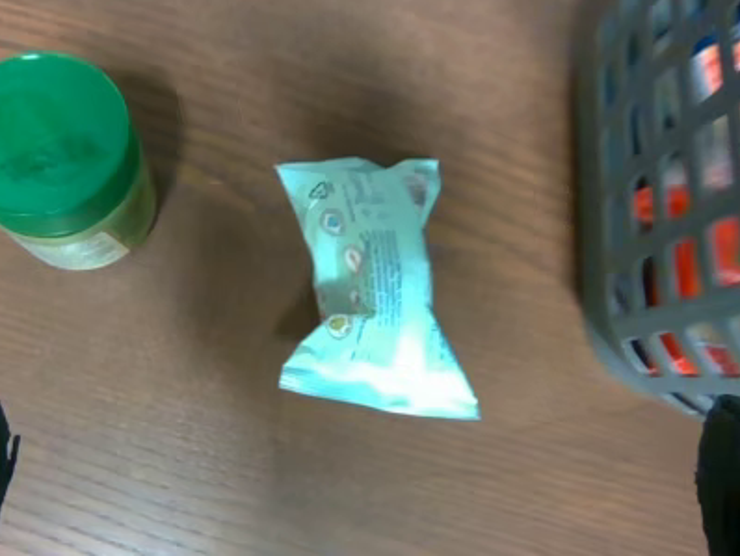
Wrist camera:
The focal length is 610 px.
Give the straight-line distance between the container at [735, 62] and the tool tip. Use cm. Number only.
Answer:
19.6
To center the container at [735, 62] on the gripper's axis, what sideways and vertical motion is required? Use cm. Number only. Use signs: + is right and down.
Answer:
(14.3, -3.3)
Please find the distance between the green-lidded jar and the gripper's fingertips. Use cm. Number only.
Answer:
16.4
